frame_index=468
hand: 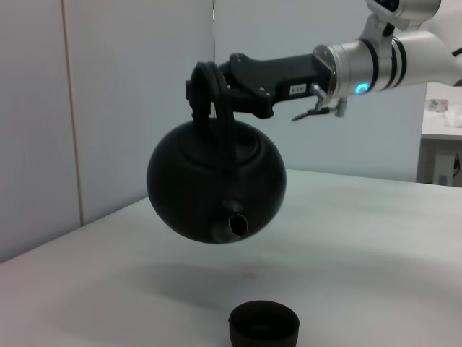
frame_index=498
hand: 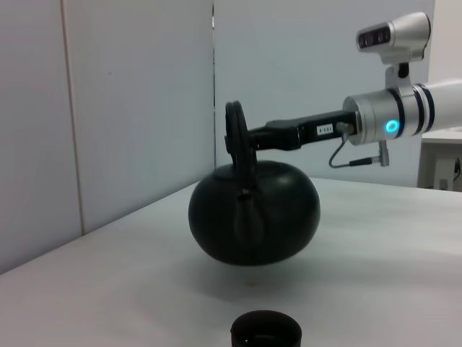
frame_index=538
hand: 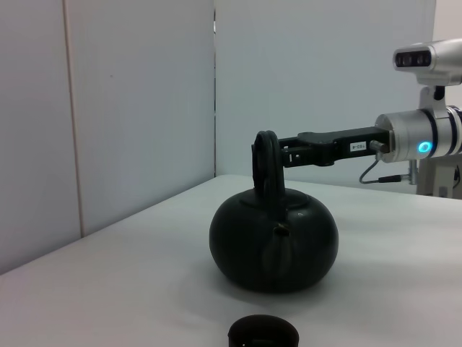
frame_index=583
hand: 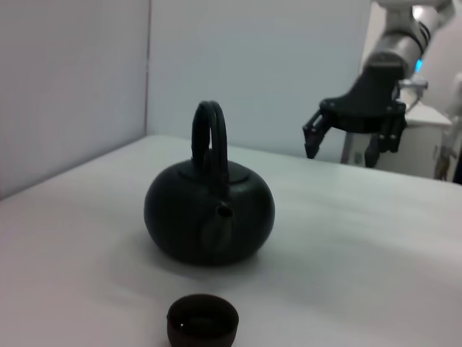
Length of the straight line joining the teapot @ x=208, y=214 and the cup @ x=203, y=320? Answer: Around 9.3 centimeters.
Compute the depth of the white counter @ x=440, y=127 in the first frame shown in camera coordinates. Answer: Around 177.6 centimeters.
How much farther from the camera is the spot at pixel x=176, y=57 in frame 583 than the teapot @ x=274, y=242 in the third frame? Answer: 44.3 centimeters.
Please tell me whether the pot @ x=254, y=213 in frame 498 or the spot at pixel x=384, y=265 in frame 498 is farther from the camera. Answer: The spot at pixel x=384, y=265 in frame 498.
